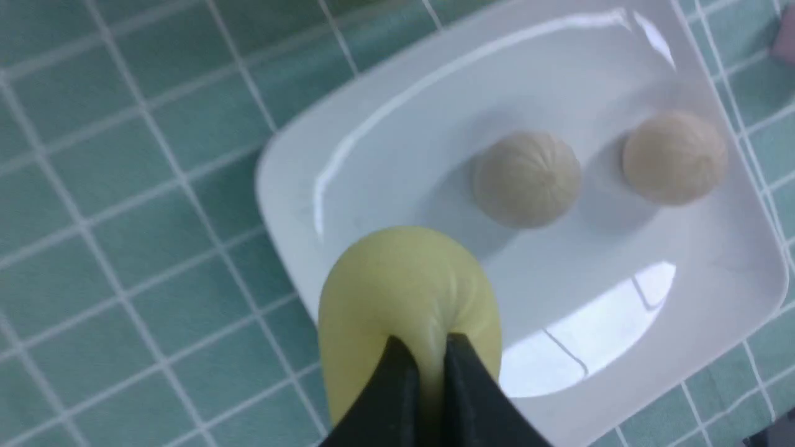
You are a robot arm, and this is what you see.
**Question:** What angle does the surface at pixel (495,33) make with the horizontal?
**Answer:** 27°

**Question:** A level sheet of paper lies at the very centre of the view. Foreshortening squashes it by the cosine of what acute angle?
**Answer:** 12°

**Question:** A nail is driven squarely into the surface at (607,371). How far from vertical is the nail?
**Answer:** 2°

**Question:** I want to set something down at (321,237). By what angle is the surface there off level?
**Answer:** 22°

